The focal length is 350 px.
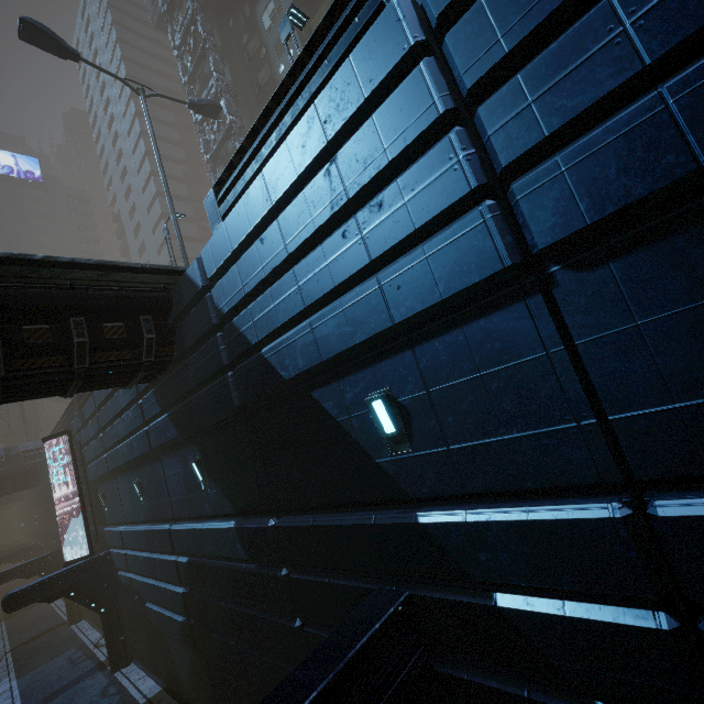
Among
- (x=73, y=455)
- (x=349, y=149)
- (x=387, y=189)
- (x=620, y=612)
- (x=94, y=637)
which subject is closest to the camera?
(x=620, y=612)

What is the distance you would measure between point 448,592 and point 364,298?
12.9ft

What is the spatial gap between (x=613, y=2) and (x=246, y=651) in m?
12.0

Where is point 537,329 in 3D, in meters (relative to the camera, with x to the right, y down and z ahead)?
(1.91, -0.23, 3.63)

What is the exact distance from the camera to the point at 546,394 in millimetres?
3629

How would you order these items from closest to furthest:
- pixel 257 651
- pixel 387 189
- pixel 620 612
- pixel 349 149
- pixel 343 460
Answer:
1. pixel 620 612
2. pixel 387 189
3. pixel 349 149
4. pixel 343 460
5. pixel 257 651

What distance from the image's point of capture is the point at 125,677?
14.8 m

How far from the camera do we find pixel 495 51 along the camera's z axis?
3.44m

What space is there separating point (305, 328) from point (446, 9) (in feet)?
13.8

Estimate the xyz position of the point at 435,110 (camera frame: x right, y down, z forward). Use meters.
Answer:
(0.92, -2.68, 3.91)

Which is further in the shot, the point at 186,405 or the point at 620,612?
the point at 186,405

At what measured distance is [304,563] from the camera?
6.35m

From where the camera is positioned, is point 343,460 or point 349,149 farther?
point 343,460

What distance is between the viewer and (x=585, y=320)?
11.0ft

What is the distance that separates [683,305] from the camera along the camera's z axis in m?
2.88

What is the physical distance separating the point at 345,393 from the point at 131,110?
59.5 m

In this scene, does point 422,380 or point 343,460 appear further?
point 343,460

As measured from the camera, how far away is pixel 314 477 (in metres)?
6.27

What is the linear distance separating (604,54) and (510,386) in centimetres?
301

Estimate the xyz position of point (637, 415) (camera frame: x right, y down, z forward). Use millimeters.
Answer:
(2553, 566, 3148)

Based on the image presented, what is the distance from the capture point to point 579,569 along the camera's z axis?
339 centimetres

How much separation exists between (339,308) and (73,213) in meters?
83.6

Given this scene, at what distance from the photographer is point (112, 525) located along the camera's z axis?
17.2m
